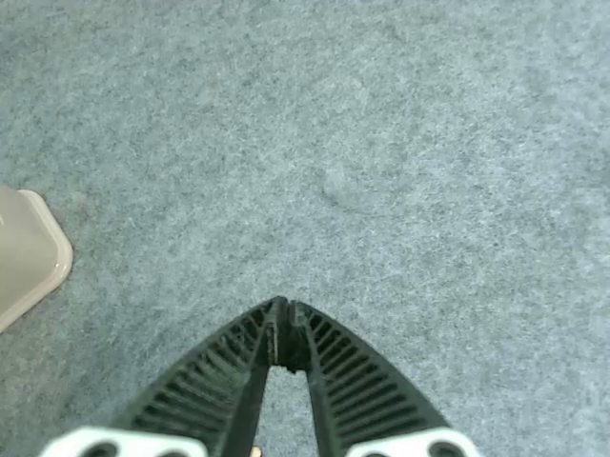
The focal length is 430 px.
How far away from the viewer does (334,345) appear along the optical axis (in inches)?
3.98

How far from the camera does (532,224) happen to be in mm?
197

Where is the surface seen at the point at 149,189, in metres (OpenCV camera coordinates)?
(-0.095, -0.022, 0.247)

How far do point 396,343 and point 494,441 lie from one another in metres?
0.054

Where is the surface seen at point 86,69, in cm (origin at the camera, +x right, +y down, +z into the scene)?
(-15.3, -10.6, 28.8)

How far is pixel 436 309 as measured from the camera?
7.63 inches

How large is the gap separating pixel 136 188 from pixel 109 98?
7.2 centimetres

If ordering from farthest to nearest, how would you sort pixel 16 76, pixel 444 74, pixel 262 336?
pixel 16 76, pixel 444 74, pixel 262 336

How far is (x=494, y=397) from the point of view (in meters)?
0.181

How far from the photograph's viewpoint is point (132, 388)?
8.18 inches

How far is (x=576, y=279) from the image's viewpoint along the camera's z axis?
0.188m

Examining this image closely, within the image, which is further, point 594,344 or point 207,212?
point 207,212

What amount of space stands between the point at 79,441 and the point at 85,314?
17.9cm

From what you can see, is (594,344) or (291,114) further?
(291,114)

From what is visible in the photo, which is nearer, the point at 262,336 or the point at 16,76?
the point at 262,336

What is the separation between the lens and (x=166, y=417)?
3.11 inches

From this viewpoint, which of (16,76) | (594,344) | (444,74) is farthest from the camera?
(16,76)

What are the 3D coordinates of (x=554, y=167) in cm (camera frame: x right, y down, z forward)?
(11.3, -3.0, 20.5)

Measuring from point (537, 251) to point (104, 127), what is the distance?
254 mm

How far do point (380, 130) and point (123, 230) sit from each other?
15.3cm

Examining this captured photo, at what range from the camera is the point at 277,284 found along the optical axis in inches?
8.35

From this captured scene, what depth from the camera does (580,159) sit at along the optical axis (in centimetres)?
20.5

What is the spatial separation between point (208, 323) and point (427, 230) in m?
0.116
